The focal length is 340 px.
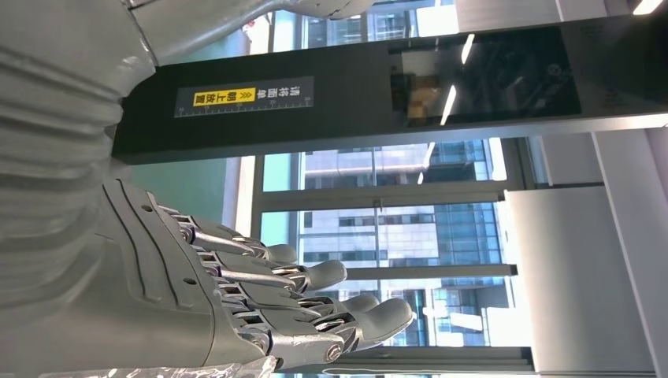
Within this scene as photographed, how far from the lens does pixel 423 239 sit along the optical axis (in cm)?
232.2

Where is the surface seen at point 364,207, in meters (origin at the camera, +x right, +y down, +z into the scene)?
(0.221, 0.103, 2.450)

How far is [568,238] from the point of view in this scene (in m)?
2.088

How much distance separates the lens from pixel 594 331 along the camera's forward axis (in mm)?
1893

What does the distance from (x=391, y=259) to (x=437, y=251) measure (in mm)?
309

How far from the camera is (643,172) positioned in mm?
2061

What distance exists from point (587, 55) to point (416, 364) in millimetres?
2053

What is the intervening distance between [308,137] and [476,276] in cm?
208.6

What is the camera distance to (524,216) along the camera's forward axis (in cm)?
217.8

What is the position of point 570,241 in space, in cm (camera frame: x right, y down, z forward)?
(146.4, 29.8, 207.8)

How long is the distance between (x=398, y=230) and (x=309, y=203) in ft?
2.178

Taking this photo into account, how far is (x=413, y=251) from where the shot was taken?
230.7cm

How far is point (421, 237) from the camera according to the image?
7.630ft

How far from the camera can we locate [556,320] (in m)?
1.944

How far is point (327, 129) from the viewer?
0.453m

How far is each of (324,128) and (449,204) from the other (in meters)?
2.088

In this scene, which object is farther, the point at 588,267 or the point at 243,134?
the point at 588,267

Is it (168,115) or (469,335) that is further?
(469,335)

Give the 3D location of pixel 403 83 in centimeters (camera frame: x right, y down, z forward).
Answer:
(9.5, -14.7, 45.7)

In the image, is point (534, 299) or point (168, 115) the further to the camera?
point (534, 299)

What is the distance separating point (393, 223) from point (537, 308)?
99.8 centimetres
